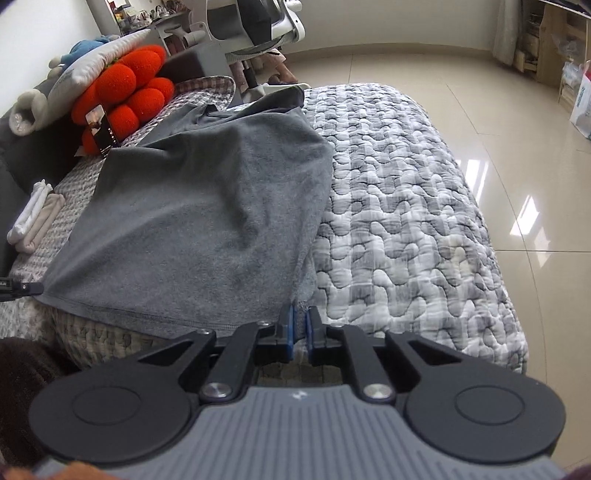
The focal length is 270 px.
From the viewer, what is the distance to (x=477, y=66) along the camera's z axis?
1284 millimetres

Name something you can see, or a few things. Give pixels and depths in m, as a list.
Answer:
- red plush cushion (129,92): 0.575 m
- quilted bedspread (406,206): 0.227 m

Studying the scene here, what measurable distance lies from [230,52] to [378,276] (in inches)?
40.10

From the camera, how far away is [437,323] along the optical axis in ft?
0.529

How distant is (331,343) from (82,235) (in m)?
0.417

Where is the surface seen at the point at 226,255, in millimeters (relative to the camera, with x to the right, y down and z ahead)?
(-59, 9, 224)

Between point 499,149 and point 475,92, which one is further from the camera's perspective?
point 475,92

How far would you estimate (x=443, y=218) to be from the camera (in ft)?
0.702

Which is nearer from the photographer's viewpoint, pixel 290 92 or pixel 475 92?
pixel 290 92

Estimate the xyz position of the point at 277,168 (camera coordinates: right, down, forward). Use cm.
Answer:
(-1.9, -7.4, 26.2)

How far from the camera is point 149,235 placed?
0.892 feet

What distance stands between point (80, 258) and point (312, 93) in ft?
1.466

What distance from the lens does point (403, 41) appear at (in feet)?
4.987

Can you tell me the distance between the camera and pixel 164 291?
215 millimetres

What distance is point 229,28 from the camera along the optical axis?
0.761 m

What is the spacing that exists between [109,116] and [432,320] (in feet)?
2.740

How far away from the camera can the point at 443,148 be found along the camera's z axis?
287mm
